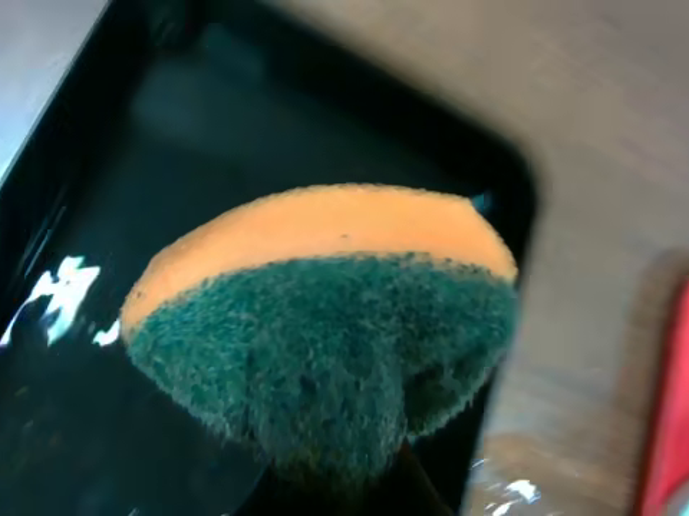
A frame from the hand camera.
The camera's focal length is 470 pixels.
### What is the distance between the camera and the spot at pixel (32,88)?
Roughly 18.1 centimeters.

### Which is at a greater distance from the camera, the spot at pixel (101,465) or the spot at pixel (276,338)?
The spot at pixel (101,465).

### What is the depth value of the sponge at (319,303)?
Roughly 6.7 centimeters.

### What's the depth to the spot at pixel (627,53)?
Roughly 30.2 centimeters.

### Checking: how far is the spot at pixel (599,390) from my camera right now?
Roughly 25.6 centimeters.

### Report the point-to-point distance between the sponge at (319,303) and the spot at pixel (627,53).
Roughly 33.3 centimeters.

### How far away does the spot at pixel (10,23) sit from the point where this was shot?
Roughly 18.1 centimeters.

